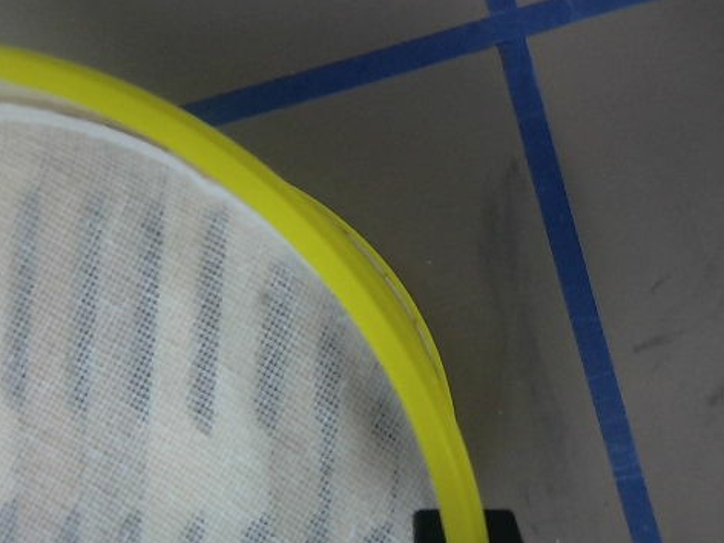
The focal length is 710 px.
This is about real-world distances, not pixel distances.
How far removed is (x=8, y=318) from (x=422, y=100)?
0.469ft

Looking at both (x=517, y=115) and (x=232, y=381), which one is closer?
(x=232, y=381)

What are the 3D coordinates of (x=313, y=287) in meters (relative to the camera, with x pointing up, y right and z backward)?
(-0.004, -0.012, -0.172)

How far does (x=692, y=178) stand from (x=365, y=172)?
0.369ft

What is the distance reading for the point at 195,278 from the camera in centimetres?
18.1

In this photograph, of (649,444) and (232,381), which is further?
(649,444)

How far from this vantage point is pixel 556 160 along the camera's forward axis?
241mm

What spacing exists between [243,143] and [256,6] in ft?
0.15

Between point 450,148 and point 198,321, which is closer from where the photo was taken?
point 198,321

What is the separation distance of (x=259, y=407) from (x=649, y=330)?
139 millimetres

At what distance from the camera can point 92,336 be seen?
18.5 cm

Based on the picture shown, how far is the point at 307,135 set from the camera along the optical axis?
0.809ft

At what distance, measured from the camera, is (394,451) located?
169mm

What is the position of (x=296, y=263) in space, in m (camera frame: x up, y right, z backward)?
(0.002, -0.016, -0.172)

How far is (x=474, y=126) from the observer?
0.795 ft

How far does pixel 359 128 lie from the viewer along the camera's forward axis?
24.5 centimetres

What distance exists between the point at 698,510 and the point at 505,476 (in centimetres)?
6.9

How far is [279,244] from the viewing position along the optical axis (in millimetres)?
173

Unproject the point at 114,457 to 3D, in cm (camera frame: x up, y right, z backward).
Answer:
(-4.7, -6.3, -18.4)

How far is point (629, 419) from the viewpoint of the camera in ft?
0.79

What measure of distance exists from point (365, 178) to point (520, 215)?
5.5 centimetres
